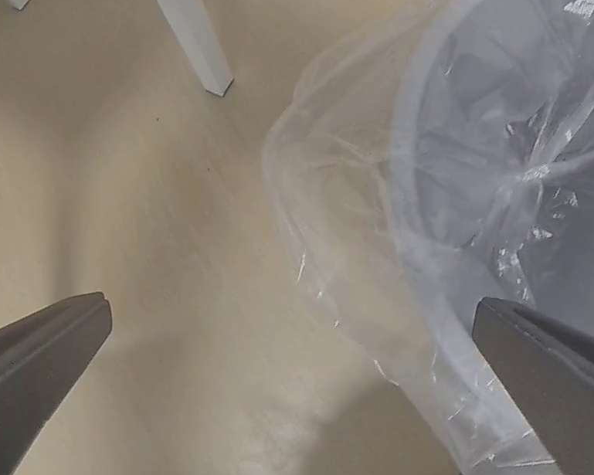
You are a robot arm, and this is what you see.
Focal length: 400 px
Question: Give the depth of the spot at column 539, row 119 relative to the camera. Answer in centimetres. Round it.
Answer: The depth is 22 centimetres.

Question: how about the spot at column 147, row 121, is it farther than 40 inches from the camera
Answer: No.

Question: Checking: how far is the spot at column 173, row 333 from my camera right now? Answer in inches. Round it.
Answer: Looks like 15 inches.

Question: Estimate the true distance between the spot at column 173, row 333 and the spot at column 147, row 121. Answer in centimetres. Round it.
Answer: I'd say 22 centimetres.

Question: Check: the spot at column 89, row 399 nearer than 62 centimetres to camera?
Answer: Yes.

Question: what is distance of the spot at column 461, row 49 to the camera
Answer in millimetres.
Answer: Around 165 millimetres.

